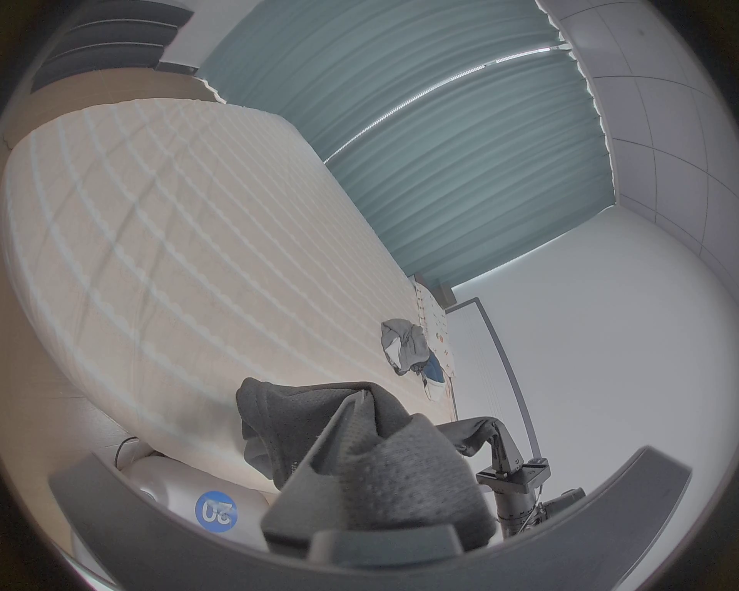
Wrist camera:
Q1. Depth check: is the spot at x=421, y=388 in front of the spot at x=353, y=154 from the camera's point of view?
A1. yes

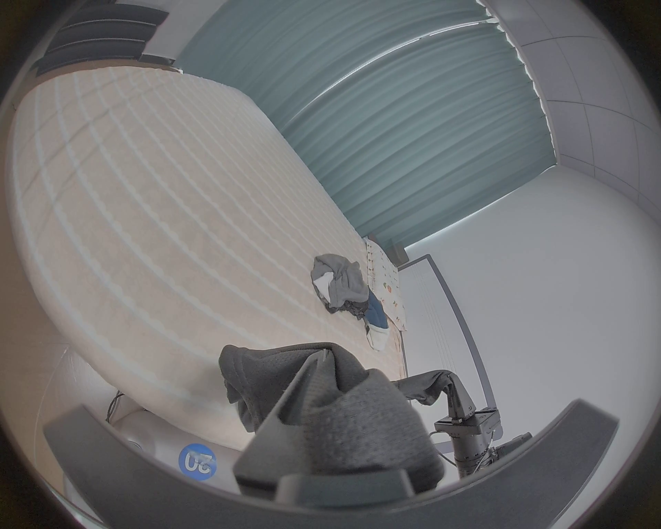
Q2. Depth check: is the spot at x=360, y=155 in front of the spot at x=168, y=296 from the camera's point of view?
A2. no

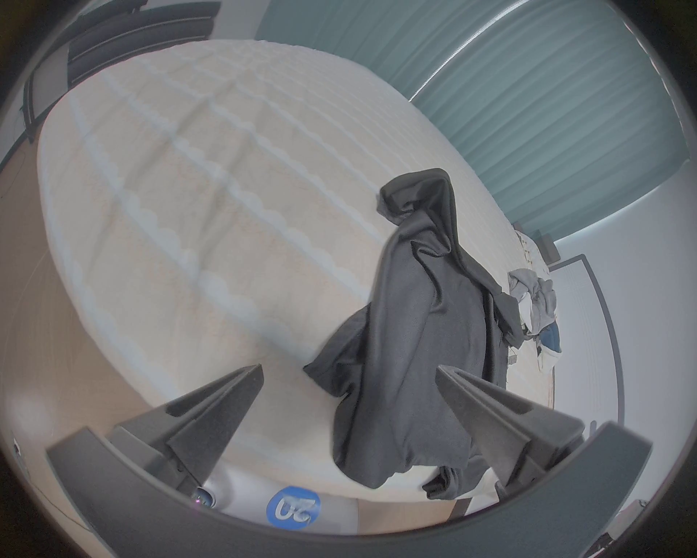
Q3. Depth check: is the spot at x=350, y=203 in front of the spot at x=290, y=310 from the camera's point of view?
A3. no

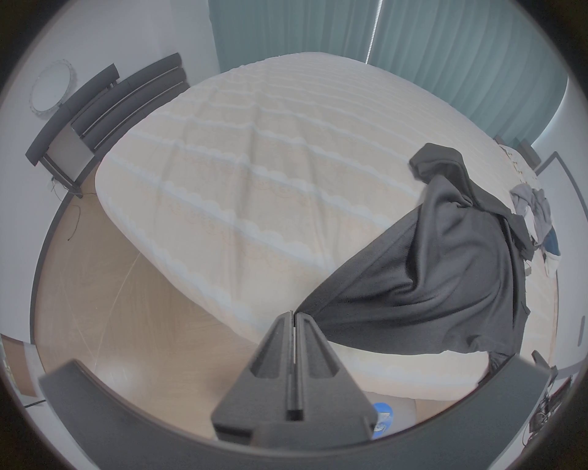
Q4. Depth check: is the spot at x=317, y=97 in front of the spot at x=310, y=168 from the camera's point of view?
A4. no

